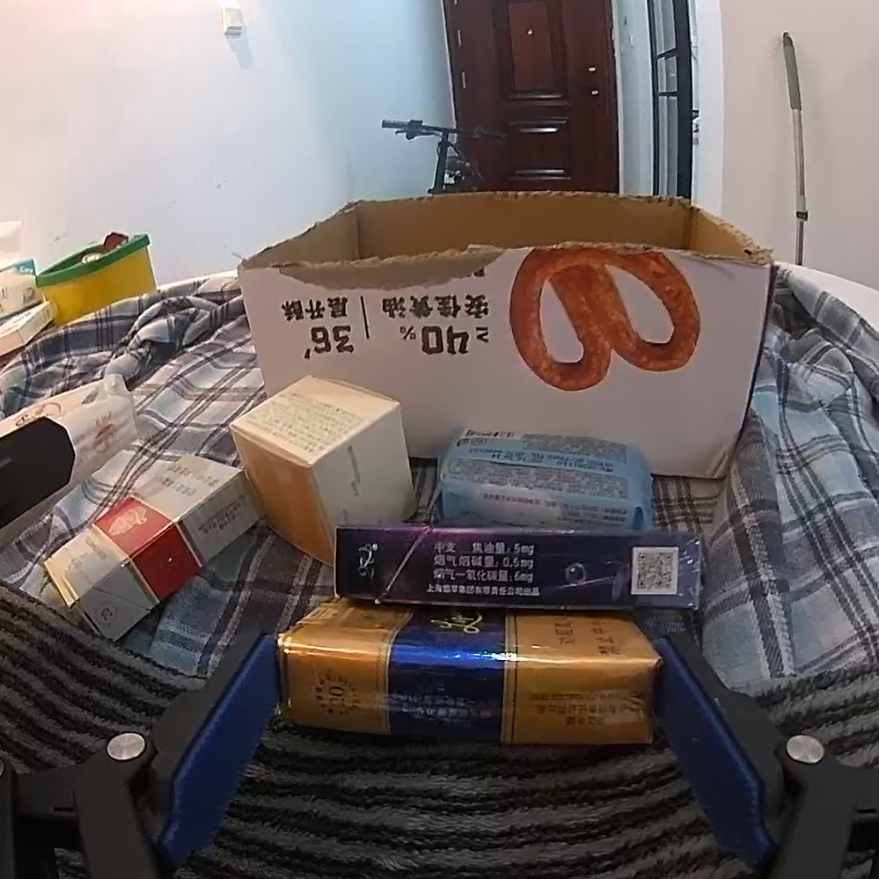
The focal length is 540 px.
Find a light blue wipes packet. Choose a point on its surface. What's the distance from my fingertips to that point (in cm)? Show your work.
Where the fingertips would meet: pixel (463, 640), depth ≈ 12.9 cm
Light blue wipes packet: pixel (546, 480), depth ≈ 18.4 cm
Ahead = object depth - fingertip depth = 18.4 - 12.9 = 5.5 cm
Right of the fingertips ≈ 2.9 cm
Down from the fingertips ≈ -4.0 cm
Distance = sqrt(ahead^2 + right^2 + down^2) = sqrt(5.5^2 + 2.9^2 + (-4.0)^2) = 7.4 cm
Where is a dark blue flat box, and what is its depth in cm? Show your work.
Pixel: (520, 568)
Opposite edges: (334, 564), (701, 572)
Size in the image = sqrt((701 - 334)^2 + (572 - 564)^2) = 367 px
Physical size ≈ 9.5 cm
Distance = focal length * physical size / size in the image = 540 * 9.5 / 367 = 14.0 cm
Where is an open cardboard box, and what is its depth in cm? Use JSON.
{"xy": [507, 344], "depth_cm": 19.6}
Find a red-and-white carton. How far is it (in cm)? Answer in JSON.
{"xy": [144, 546], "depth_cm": 16.7}
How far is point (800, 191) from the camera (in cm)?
111.3
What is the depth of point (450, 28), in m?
2.848
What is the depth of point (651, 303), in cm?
17.1
